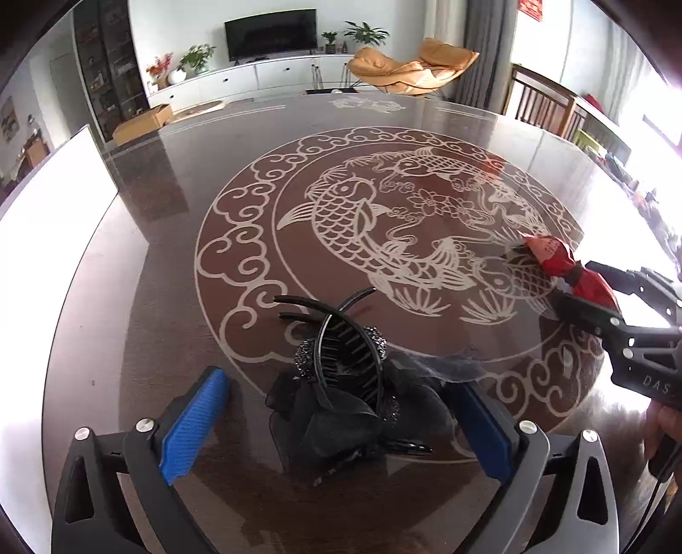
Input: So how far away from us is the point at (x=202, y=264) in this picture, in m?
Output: 0.16 metres
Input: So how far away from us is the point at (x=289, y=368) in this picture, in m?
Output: 0.12 metres
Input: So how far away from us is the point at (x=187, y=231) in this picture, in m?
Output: 0.18 metres
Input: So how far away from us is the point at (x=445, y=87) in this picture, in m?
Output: 1.75 metres
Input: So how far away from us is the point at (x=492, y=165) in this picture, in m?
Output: 0.25 metres
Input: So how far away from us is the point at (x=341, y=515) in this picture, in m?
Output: 0.09 metres
